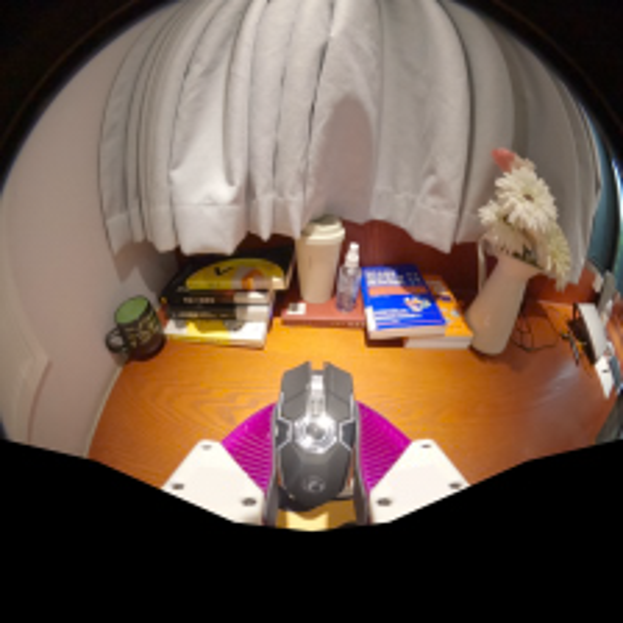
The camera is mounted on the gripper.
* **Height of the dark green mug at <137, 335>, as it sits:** 10.0 centimeters
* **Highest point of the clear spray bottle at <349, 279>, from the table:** 14.7 centimeters
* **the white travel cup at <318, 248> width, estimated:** 7.6 centimeters
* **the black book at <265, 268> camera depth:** 46.8 centimeters
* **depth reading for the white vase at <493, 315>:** 37.9 centimeters
